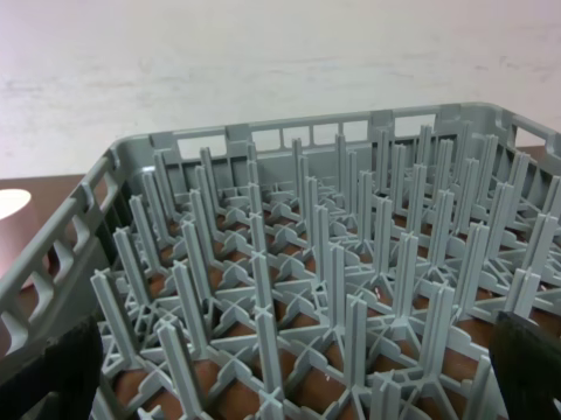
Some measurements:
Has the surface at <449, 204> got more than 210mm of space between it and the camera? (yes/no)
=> yes
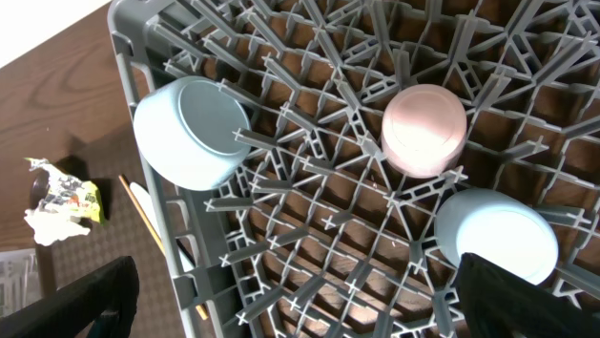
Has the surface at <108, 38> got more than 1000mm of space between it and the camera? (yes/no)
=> no
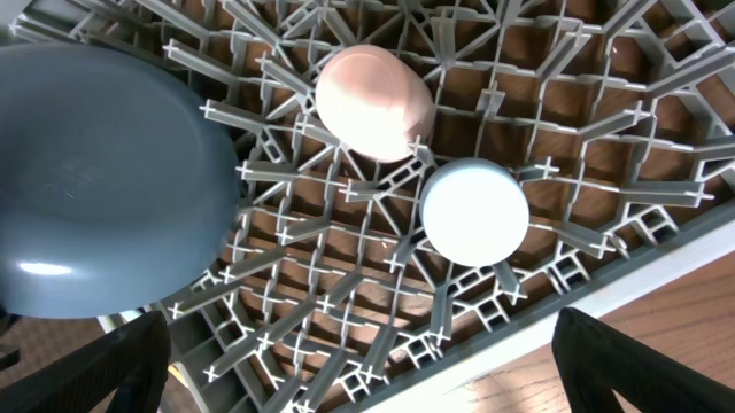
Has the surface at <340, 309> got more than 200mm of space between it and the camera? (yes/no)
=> yes
